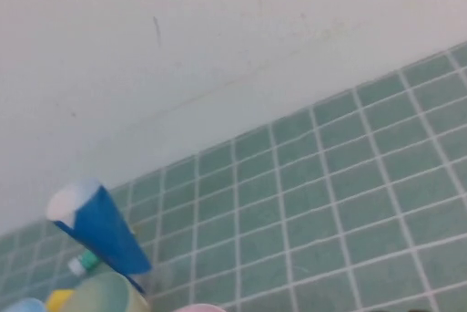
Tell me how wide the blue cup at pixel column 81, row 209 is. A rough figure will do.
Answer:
The physical width of the blue cup at pixel column 81, row 209 comes out to 4 cm.
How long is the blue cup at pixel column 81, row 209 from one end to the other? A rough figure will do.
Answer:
In real life, the blue cup at pixel column 81, row 209 is about 11 cm long.
